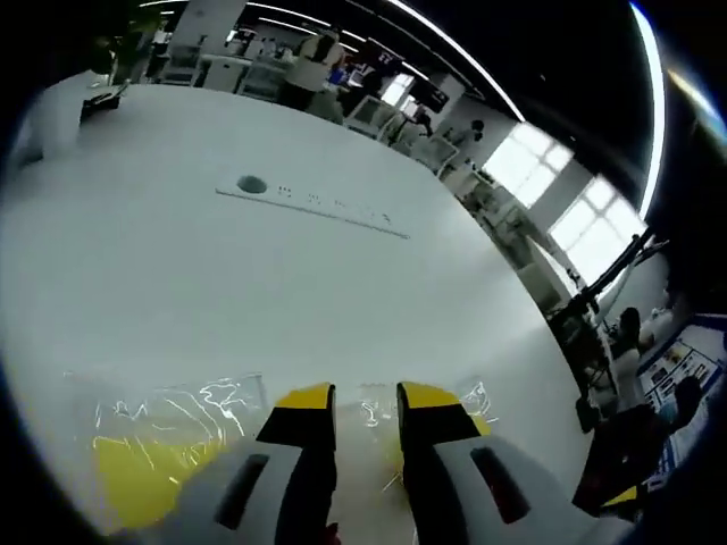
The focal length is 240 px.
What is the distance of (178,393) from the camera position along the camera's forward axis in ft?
0.334

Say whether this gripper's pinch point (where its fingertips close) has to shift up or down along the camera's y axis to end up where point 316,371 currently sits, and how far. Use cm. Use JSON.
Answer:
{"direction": "down", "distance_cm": 2.4}

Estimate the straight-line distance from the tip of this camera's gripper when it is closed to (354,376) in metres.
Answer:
0.066

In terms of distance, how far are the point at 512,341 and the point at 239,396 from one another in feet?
1.352

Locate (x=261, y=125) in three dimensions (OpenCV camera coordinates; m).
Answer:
(-0.245, -0.342, 0.441)

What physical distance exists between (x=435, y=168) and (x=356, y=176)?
2769 mm

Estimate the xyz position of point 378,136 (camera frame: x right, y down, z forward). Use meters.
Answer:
(0.122, -1.511, 2.363)

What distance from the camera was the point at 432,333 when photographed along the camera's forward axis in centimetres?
26.4

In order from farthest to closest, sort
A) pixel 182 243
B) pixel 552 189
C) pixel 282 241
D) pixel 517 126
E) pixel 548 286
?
pixel 517 126 → pixel 552 189 → pixel 548 286 → pixel 282 241 → pixel 182 243

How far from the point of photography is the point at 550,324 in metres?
0.722

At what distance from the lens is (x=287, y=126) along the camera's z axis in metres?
0.509

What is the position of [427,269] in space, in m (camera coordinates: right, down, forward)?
(0.090, -0.006, 0.356)

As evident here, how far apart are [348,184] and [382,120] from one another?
7.620 feet

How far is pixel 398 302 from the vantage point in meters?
0.270

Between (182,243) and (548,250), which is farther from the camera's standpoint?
(548,250)

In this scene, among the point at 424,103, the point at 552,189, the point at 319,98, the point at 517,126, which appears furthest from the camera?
the point at 517,126

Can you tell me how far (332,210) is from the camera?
0.330 metres

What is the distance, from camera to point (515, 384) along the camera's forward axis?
11.00 inches

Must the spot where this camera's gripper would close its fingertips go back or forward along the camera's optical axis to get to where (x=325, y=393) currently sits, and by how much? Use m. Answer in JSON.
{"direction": "back", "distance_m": 0.030}

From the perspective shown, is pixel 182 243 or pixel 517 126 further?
pixel 517 126

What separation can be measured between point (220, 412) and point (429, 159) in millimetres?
3167

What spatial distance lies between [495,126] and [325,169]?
6.068 m

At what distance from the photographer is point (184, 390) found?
0.348 feet

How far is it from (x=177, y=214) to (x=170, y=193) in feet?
0.134

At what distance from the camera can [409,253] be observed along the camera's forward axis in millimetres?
361

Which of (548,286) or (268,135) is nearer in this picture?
(268,135)

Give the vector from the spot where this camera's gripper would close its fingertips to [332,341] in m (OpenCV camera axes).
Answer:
(-0.027, 0.006, 0.070)
